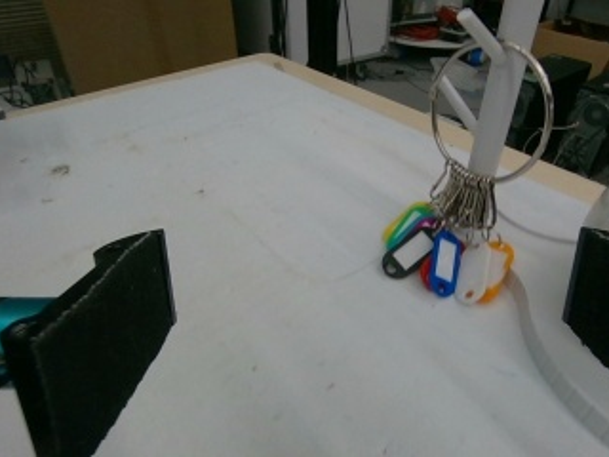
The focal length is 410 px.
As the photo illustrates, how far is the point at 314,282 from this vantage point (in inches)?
11.26

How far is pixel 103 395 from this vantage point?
0.217 ft

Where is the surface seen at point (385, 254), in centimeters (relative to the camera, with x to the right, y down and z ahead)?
(5.7, 1.8, 29.0)

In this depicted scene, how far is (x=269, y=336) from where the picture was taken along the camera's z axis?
0.252 meters

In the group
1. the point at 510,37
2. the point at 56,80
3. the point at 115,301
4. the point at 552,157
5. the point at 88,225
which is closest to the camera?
the point at 115,301

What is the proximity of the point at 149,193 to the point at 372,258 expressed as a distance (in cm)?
21.2

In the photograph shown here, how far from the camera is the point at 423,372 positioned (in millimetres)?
229

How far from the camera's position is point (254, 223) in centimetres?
34.0

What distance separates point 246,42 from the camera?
2.141 metres

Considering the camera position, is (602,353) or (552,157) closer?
(602,353)

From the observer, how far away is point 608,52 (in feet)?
5.427

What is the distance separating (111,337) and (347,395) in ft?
0.577

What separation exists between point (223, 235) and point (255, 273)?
0.172 feet

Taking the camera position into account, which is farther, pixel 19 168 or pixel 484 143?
pixel 19 168

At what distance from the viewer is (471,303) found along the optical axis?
266 millimetres

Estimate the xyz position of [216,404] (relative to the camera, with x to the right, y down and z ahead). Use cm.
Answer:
(-4.6, 9.3, 21.9)

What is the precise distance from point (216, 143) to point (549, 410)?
15.01 inches
